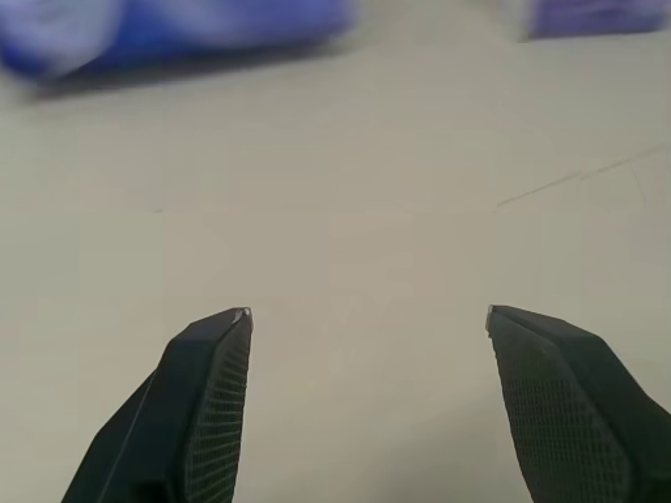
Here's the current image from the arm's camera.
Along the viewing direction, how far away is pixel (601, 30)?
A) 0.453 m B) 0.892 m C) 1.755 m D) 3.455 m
A
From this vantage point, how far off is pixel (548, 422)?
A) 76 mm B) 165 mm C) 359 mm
A
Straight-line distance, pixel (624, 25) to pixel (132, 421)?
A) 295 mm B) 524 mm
B
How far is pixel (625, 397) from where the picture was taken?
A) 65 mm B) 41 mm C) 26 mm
A
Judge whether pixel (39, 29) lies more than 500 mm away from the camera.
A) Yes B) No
B
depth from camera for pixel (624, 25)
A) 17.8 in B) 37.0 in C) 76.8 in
A
